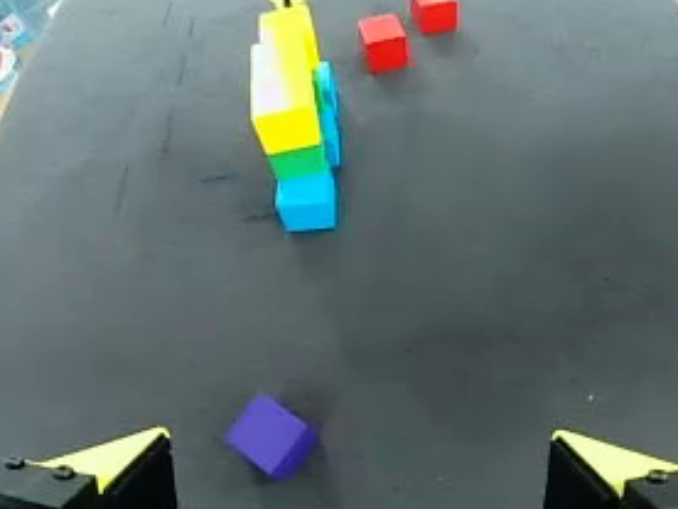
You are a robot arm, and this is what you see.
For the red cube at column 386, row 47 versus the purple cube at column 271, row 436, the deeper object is the red cube.
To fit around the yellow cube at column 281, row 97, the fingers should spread 3.2 centimeters.
